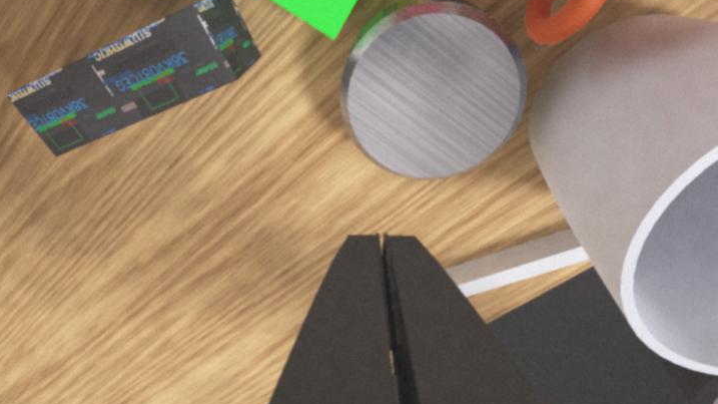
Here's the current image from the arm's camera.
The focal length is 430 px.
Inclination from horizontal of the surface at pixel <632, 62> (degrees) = 88
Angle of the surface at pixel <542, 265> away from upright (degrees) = 89
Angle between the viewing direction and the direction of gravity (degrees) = 32
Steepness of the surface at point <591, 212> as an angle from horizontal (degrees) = 90
